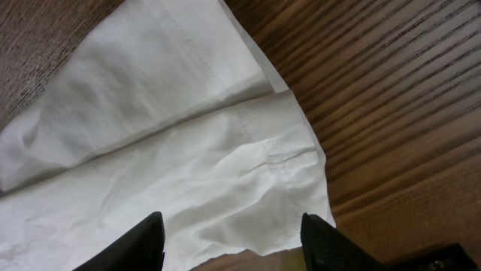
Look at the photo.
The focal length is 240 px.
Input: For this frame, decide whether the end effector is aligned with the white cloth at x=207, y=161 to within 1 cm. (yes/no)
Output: no
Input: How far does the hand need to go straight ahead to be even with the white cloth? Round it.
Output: 6 cm
